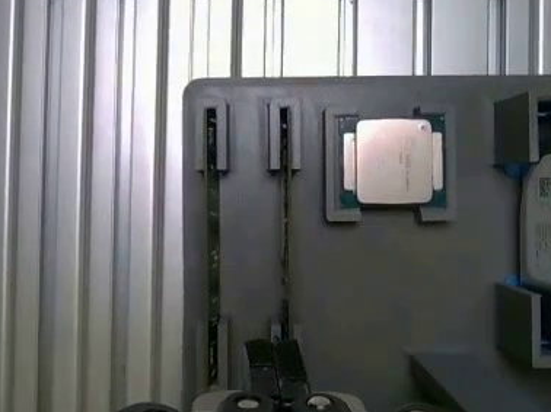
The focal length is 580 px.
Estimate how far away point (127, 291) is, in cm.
30.7
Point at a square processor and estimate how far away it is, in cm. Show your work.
Pixel: (394, 162)
Opposite edges: (395, 118), (395, 204)
Size in the image = 204 − 118 = 86 px
True size ≈ 4.2 cm
Depth = focal length × true size ÷ size in the image = 580 × 4.2 ÷ 86 = 28.3 cm
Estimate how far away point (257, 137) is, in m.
0.299
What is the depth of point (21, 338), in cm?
30.7
